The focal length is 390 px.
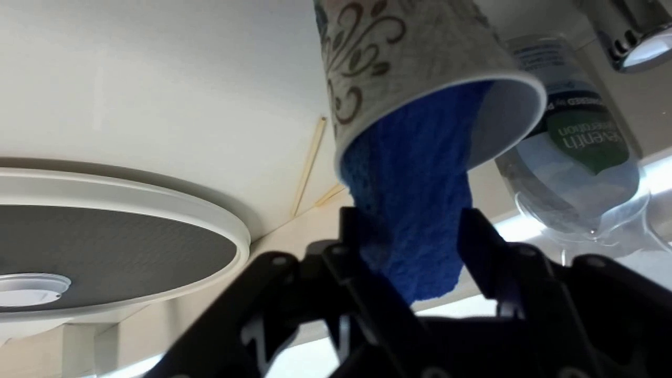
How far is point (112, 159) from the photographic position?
0.321 m

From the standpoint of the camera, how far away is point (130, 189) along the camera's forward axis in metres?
0.333

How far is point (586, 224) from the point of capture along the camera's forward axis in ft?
0.737

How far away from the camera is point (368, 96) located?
0.427 feet

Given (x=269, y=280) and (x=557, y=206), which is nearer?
(x=269, y=280)

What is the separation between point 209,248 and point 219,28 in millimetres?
331

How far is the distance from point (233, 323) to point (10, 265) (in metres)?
0.483

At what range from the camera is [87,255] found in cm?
44.5

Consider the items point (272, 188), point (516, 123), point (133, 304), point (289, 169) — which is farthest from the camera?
point (133, 304)

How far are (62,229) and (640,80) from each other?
1.638ft

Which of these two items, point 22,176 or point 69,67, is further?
point 22,176

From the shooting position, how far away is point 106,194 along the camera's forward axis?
319 mm

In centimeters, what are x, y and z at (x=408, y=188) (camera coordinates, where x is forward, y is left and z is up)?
(15.4, -2.8, 0.1)

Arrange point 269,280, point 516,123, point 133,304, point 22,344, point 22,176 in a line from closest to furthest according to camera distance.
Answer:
point 269,280
point 516,123
point 22,176
point 133,304
point 22,344

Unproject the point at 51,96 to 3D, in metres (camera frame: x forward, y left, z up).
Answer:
(0.246, 0.183, 0.060)

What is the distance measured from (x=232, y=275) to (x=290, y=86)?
16.51 inches

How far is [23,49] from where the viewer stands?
0.211 m

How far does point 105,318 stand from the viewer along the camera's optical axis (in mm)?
869

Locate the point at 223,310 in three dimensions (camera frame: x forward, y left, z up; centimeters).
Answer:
(9.5, 2.9, -3.0)

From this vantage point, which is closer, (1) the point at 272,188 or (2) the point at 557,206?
(2) the point at 557,206

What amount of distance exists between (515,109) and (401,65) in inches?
2.48

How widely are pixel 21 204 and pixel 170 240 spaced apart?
16.8cm

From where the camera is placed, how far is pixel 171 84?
10.15 inches
